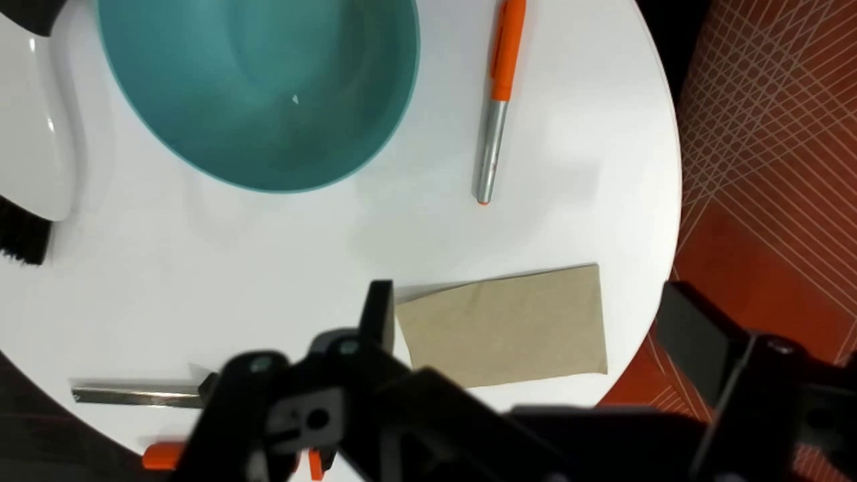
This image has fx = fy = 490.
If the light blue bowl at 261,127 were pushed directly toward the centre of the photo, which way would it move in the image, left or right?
right
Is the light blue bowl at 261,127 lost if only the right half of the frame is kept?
yes
